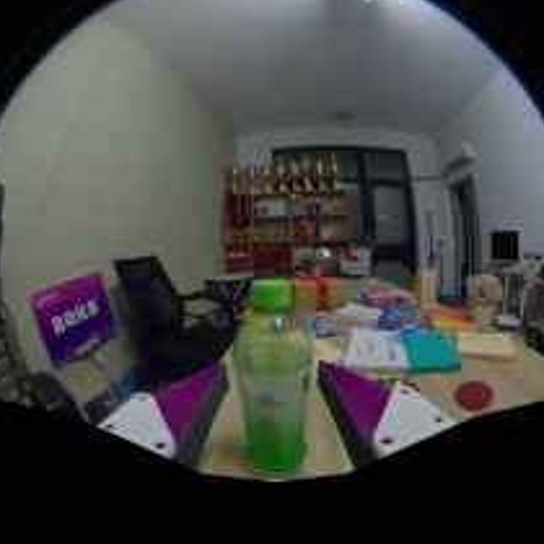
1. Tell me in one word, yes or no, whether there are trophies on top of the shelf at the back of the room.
Yes
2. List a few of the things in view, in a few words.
bottle, office chair, sign, trophies, shelf, books
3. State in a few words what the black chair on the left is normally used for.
sitting at a desk
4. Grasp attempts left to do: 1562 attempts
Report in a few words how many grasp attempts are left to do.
1562 attempts
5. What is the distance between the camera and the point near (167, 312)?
around 4.1 ft
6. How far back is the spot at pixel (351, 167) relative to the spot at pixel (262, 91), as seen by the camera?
around 3.4 ft
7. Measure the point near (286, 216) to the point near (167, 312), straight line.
around 7.1 ft
